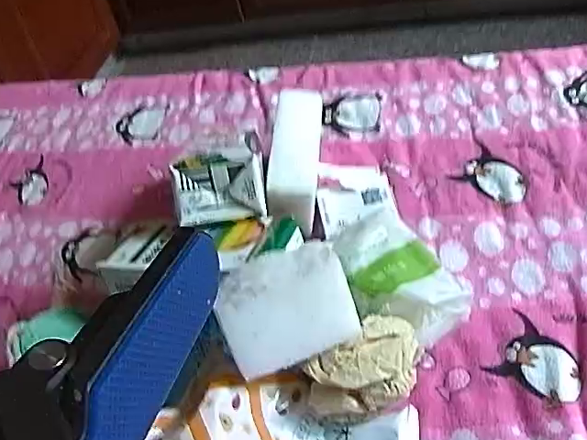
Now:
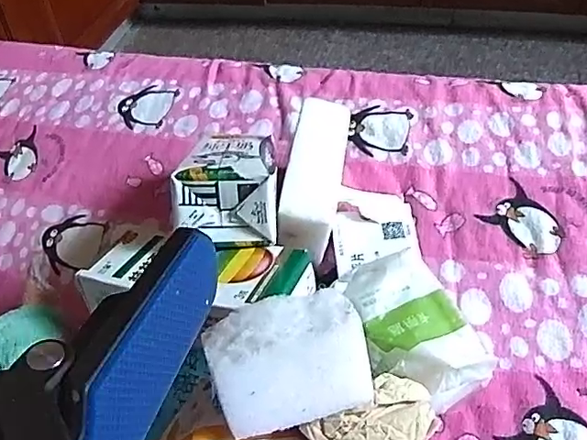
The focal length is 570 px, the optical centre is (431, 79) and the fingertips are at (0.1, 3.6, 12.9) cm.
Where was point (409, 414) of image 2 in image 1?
[395, 345]
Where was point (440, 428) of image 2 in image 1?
[431, 364]
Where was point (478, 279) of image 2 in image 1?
[453, 231]
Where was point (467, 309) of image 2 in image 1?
[445, 258]
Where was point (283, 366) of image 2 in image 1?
[278, 307]
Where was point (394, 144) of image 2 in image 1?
[368, 124]
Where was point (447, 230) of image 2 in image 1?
[421, 192]
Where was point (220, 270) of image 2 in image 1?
[220, 247]
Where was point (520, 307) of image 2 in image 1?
[493, 251]
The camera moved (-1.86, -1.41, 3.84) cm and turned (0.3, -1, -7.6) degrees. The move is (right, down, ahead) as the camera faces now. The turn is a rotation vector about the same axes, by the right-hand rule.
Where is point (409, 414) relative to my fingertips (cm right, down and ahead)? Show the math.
Match in image 1: (395, 345)
Lens distortion: too large to triangulate
Estimated depth ≈ 19.3 cm
Right of the camera ≈ -0.9 cm
Down from the camera ≈ 13.0 cm
From the fingertips = (right, down, depth) - fingertips = (-0.9, 13.0, 19.3) - (0.1, 3.6, 12.9) = (-1.0, 9.4, 6.4) cm
Is that point where the fingertips would close? no
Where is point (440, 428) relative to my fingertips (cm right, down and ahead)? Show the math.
Match in image 1: (431, 364)
Lens distortion: too large to triangulate
Estimated depth ≈ 23.1 cm
Right of the camera ≈ 0.4 cm
Down from the camera ≈ 16.4 cm
From the fingertips = (right, down, depth) - fingertips = (0.4, 16.4, 23.1) - (0.1, 3.6, 12.9) = (0.3, 12.8, 10.2) cm
Is that point where the fingertips would close? no
